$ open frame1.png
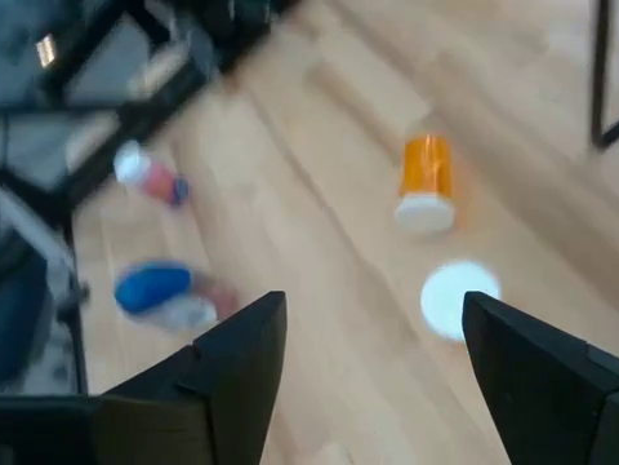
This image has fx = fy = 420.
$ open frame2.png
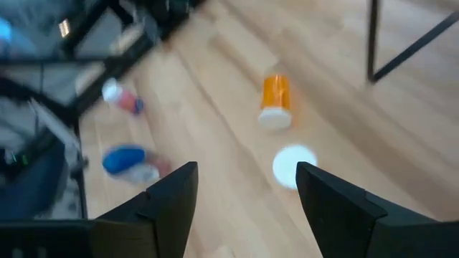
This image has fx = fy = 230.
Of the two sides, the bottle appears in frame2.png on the left.
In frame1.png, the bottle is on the left.
